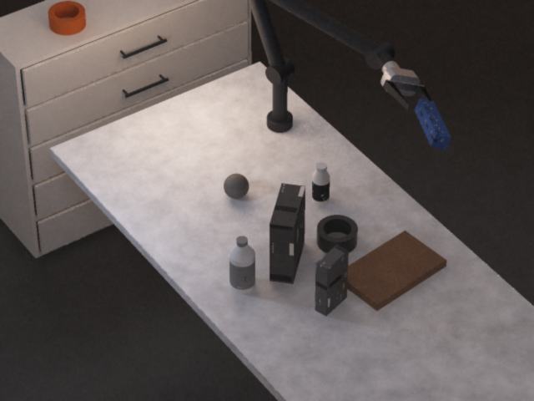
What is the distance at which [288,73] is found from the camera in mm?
5492

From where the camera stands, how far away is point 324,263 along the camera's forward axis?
4.950m

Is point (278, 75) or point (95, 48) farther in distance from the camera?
point (95, 48)

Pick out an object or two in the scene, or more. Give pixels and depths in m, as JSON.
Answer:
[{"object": "box", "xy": [331, 280], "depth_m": 4.980}]

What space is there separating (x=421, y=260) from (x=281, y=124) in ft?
2.210

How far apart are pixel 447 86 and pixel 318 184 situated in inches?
67.24

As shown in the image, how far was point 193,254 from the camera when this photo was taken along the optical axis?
5.224 meters

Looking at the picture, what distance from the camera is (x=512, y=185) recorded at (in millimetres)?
6507

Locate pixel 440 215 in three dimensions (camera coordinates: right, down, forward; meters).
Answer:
(0.571, 0.048, 6.396)

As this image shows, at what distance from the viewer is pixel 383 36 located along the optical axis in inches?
281.07

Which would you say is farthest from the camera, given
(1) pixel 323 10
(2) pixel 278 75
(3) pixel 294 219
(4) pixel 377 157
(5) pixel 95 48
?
(1) pixel 323 10

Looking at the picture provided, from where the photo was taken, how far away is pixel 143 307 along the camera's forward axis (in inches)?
239.02

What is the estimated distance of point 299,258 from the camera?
520.3 cm

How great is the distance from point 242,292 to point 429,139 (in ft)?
2.079

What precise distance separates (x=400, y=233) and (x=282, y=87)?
0.584 metres

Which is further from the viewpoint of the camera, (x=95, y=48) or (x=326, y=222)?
(x=95, y=48)

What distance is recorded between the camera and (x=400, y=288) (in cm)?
508.9

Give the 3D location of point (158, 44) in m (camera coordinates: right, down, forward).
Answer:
(-0.332, -0.478, 5.957)
